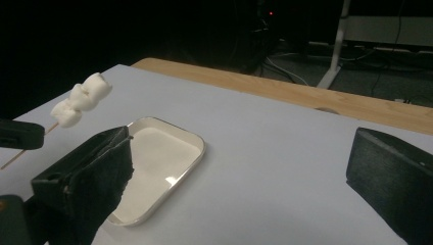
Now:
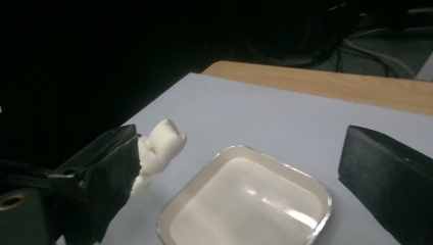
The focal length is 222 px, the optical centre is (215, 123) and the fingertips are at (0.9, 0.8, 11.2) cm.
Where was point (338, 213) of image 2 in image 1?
[209, 159]
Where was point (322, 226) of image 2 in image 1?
[193, 163]
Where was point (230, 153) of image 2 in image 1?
[141, 124]
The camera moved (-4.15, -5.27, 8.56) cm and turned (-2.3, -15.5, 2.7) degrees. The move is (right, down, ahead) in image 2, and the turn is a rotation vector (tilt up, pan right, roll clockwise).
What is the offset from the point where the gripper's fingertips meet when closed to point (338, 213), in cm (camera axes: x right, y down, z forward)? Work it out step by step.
In image 1: (209, 159)
Lens distortion: small
Without the rotation = (209, 159) rotated by (2.3, 15.5, -2.7) degrees = (272, 150)
Disparity in x = 272 − 338 = -66 px
Pixels from centre = 272 − 215 = 57 px
Depth = (focal length × move right − pixels from centre × move ahead) / disparity = (222 × (-4.15) − 57 × 8.56) / (-66) = (-921.3 − 487.92) / (-66) = -1409.22 / (-66) = 21.4 cm
Right of the camera ≈ 12.0 cm
Down from the camera ≈ 8.8 cm
Offset = (right, down, depth) − fingertips = (12.0, 8.8, 21.4) − (0.9, 0.8, 11.2) = (11.1, 8.0, 10.2) cm
Between the fingers? no
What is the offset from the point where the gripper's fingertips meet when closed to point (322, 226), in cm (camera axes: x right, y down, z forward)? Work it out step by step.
In image 1: (193, 163)
Lens distortion: small
Without the rotation = (193, 163) rotated by (2.3, 15.5, -2.7) degrees = (255, 154)
Disparity in y = 154 − 226 = -72 px
Pixels from centre = 154 − 123 = 31 px
Depth = (focal length × move down − pixels from centre × move ahead) / disparity = (222 × (-5.27) − 31 × 8.56) / (-72) = (-1169.94 − 265.36) / (-72) = -1435.3 / (-72) = 19.9 cm
Right of the camera = (x − centre x) × depth / focal length = (322 − 215) × 19.9 / 222 = 9.6 cm
Down from the camera = (y − centre y) × depth / focal length = (226 − 123) × 19.9 / 222 = 9.2 cm
Offset = (right, down, depth) − fingertips = (9.6, 9.2, 19.9) − (0.9, 0.8, 11.2) = (8.7, 8.4, 8.7) cm
Between the fingers? no
